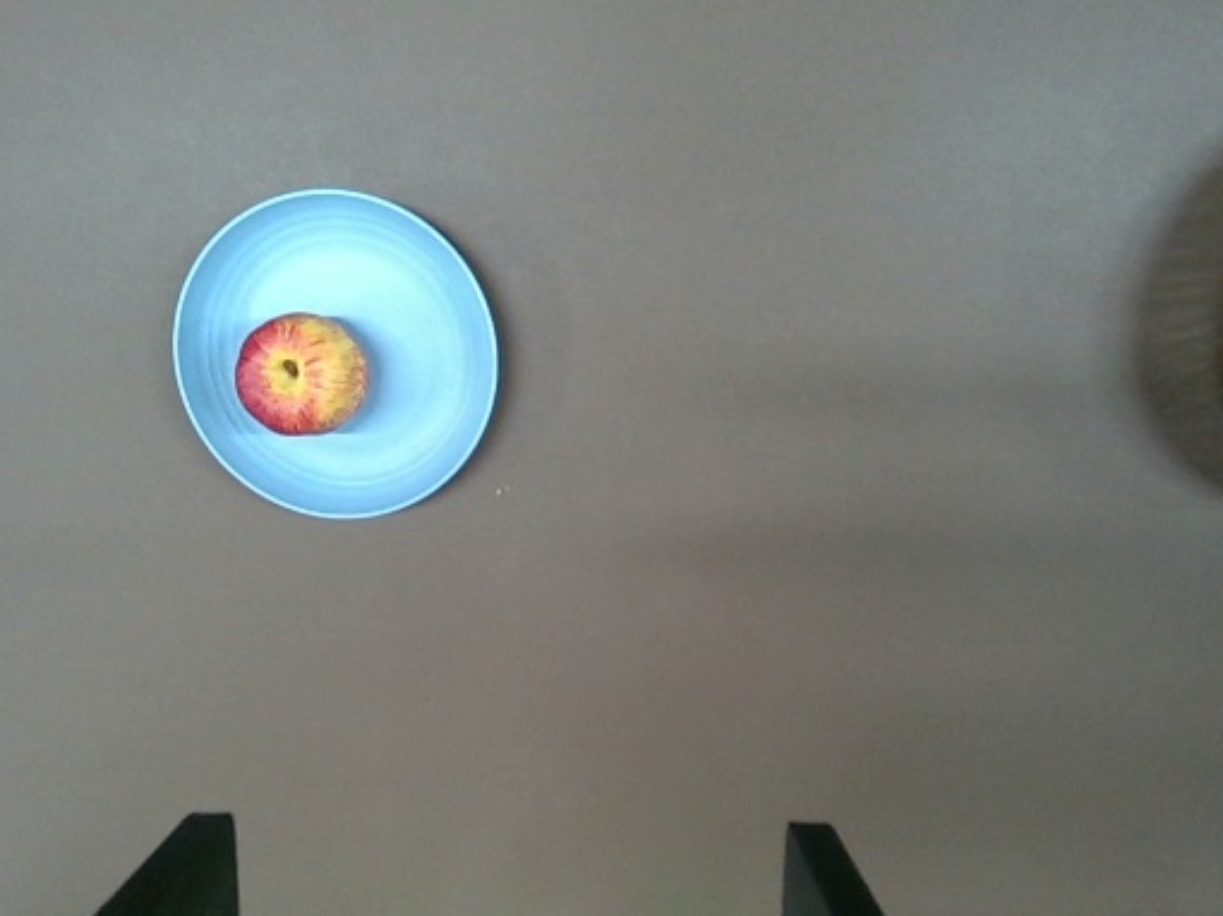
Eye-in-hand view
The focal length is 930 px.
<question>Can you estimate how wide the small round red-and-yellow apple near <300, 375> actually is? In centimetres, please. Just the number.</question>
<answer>7.3</answer>
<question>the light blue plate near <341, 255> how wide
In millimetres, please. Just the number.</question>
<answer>200</answer>
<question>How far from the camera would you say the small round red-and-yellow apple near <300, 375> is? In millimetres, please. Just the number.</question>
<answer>529</answer>
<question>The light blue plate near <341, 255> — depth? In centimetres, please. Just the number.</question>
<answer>56.7</answer>
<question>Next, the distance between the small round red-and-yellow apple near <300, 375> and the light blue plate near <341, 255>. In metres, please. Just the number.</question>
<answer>0.089</answer>
